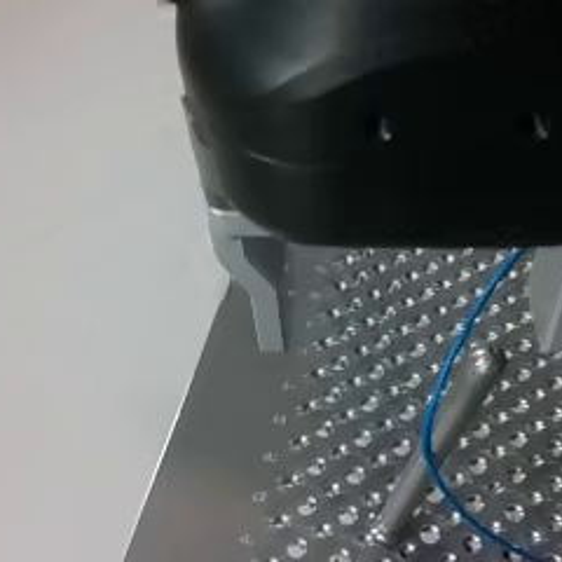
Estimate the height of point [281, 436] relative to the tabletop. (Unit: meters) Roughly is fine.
Roughly 0.00 meters.
